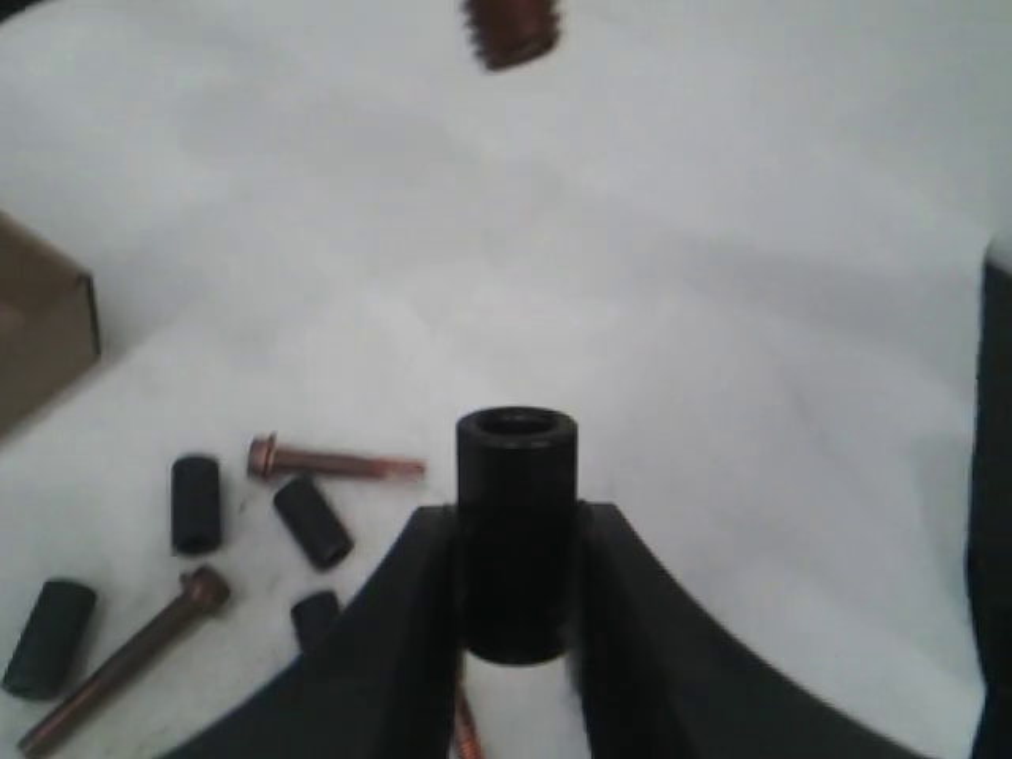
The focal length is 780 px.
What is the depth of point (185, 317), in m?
0.416
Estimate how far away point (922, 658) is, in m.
0.405
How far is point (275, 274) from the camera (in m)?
0.458
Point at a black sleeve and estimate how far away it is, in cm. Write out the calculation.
Pixel: (516, 459)
Opposite edges: (460, 536), (576, 536)
Apparent size = 576 - 460 = 116 px
True size: about 1.6 cm
Distance from the camera = focal length * true size / apparent size = 780 * 1.6 / 116 = 10.8 cm
